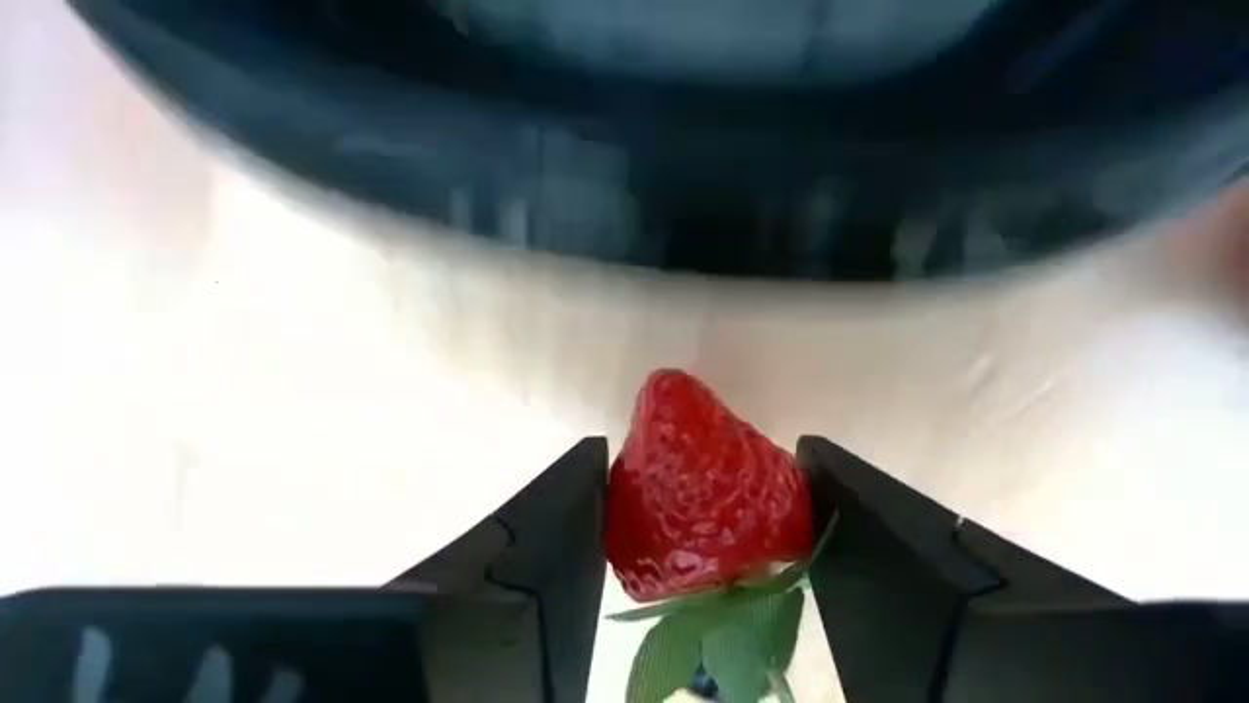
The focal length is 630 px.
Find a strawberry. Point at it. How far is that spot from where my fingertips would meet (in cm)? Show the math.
Where the fingertips would meet: at (688, 469), depth ≈ 11.0 cm
Strawberry: at (709, 500), depth ≈ 8.7 cm
Forward = object depth - fingertip depth = 8.7 - 11.0 = -2.3 cm
Right of the fingertips ≈ 0.1 cm
Down from the fingertips ≈ 0.0 cm
Distance = sqrt(forward^2 + right^2 + down^2) = sqrt((-2.3)^2 + 0.1^2 + 0.0^2) = 2.3 cm
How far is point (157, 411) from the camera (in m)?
0.128
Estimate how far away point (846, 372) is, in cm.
11.5
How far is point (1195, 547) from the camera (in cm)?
11.8
